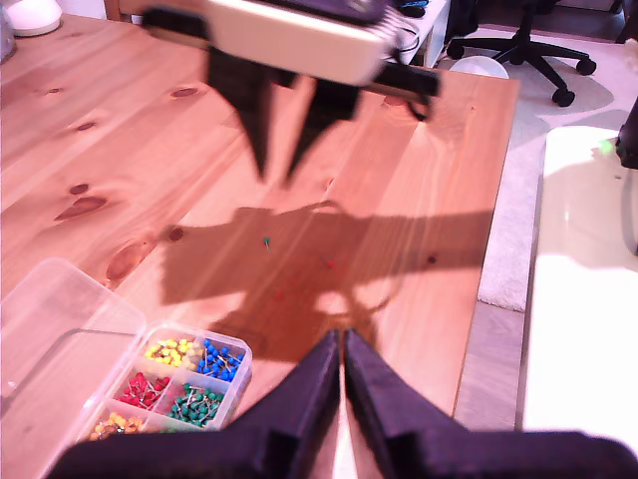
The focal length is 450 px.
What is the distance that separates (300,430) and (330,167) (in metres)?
0.33

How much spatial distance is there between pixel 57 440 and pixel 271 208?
0.20m

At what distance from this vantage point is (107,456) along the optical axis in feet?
0.18

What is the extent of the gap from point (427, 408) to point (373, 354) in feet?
0.09

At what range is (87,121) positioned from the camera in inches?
18.00

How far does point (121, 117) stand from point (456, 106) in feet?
1.13

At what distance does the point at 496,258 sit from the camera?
132.3cm

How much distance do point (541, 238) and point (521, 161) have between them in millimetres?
1501

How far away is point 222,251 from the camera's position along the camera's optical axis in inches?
12.74

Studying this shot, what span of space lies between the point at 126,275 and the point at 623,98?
7.540 ft

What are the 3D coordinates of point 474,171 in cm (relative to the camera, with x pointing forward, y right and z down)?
(38.7, 12.7, -6.3)

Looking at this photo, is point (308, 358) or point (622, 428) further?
point (622, 428)

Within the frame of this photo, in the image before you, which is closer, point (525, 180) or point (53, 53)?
point (53, 53)

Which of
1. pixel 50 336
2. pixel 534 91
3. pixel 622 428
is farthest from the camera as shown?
pixel 534 91

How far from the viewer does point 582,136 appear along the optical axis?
390 millimetres

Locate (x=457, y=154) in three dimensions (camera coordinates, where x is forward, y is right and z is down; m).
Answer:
(0.406, 0.118, -0.082)

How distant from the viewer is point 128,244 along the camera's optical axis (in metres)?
0.33

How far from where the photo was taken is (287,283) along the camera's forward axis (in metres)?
0.30

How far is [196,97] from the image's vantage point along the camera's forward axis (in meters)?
0.49

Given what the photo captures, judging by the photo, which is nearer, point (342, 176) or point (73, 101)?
point (342, 176)

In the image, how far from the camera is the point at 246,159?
0.41m

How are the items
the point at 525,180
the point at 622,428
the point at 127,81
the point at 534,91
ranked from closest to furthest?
the point at 622,428 → the point at 127,81 → the point at 525,180 → the point at 534,91

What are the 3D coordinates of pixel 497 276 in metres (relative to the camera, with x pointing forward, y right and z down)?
(1.277, 0.485, 0.090)
